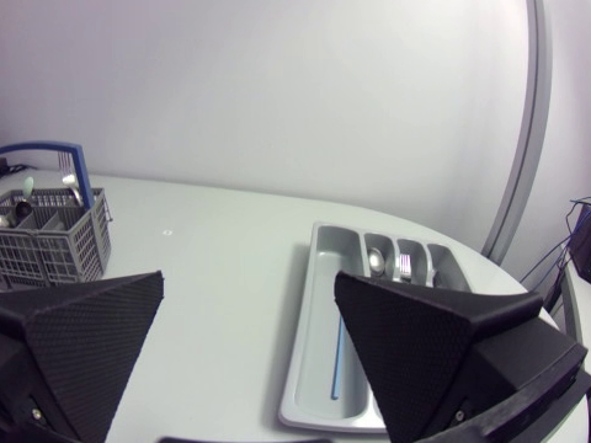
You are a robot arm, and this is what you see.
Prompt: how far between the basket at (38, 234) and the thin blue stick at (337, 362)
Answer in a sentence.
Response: As the crow flies, the basket at (38, 234) to the thin blue stick at (337, 362) is 40.1 cm.

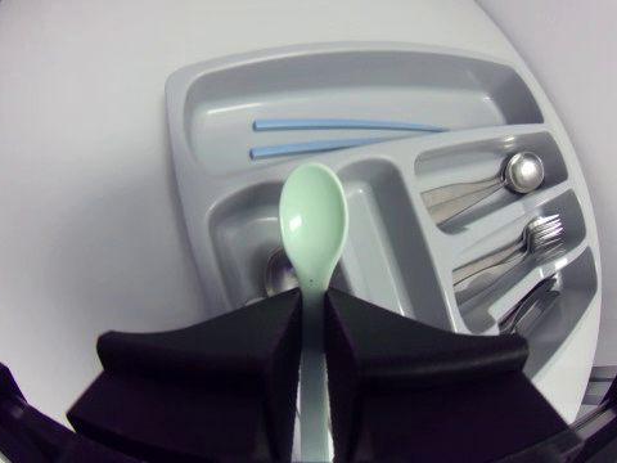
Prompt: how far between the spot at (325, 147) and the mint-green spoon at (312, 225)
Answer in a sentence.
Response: As the crow flies, the spot at (325, 147) to the mint-green spoon at (312, 225) is 11.2 cm.

